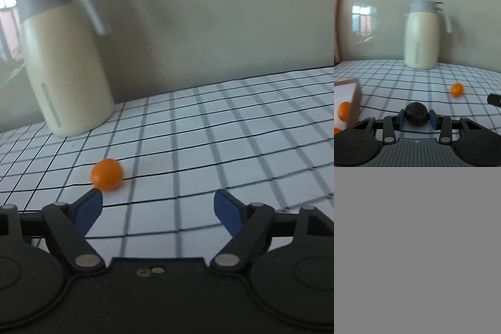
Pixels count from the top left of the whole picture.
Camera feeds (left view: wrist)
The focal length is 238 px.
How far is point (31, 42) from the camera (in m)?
0.321
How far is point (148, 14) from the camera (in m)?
0.418
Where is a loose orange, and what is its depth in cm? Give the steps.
Pixel: (106, 174)
Edge pixels: (90, 175), (124, 175)
Size in the image = 124 - 90 = 34 px
Physical size: about 3.6 cm
Depth = focal length * physical size / size in the image = 238 * 3.6 / 34 = 25.2 cm
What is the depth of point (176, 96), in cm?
43.9
